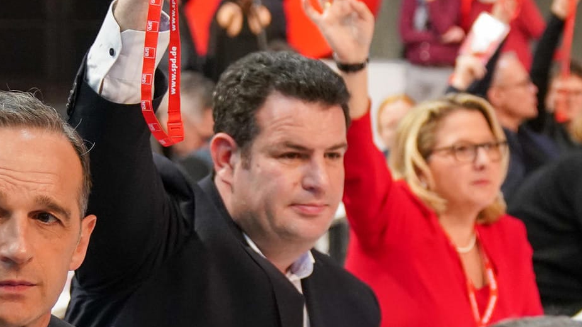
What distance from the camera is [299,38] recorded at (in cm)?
913

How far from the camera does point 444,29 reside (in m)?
8.18

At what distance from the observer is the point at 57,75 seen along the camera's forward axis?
1518 cm

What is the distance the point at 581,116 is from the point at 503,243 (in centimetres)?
115

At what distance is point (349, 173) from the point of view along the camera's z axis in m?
2.76

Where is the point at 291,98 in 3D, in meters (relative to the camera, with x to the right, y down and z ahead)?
(0.00, -0.11, 2.03)

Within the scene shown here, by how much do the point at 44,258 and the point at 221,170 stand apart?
0.69 m

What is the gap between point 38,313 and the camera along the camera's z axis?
140cm

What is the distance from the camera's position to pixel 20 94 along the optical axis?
4.89 feet

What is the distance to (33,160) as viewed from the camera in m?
1.41

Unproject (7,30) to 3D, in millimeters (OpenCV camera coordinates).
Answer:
(-3664, -1721, 15886)

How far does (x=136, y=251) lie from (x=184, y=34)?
20.9ft

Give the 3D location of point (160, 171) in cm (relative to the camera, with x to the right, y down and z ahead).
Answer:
(-21, 1, 200)

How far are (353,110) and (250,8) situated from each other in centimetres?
565

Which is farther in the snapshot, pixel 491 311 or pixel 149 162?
pixel 491 311

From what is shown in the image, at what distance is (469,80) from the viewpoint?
4299mm

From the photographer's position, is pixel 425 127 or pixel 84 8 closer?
pixel 425 127

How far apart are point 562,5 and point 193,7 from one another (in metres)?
5.50

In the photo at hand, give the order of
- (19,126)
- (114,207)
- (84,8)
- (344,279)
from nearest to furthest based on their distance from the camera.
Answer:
(19,126) → (114,207) → (344,279) → (84,8)

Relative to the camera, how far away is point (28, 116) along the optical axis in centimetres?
145

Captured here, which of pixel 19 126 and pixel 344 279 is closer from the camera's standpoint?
pixel 19 126

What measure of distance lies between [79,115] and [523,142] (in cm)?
387

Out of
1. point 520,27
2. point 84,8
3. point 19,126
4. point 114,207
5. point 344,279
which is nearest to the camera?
point 19,126
